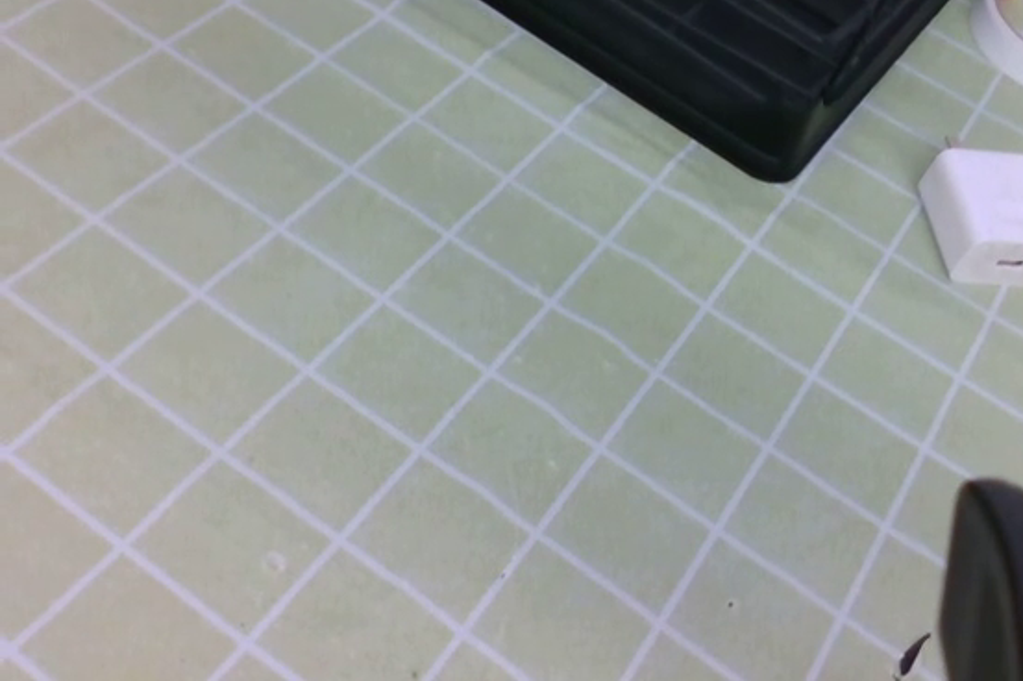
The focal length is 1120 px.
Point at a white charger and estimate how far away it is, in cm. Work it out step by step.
Pixel: (985, 198)
Endpoints: (965, 149), (1019, 285)
Apparent size = sqrt((1019 - 965)^2 + (285 - 149)^2) = 146 px
Real size: about 6.2 cm
Depth = focal length * real size / apparent size = 1120 * 6.2 / 146 = 47.6 cm
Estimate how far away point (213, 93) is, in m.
0.447
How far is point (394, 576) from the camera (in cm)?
34.6
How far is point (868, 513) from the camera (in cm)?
39.8
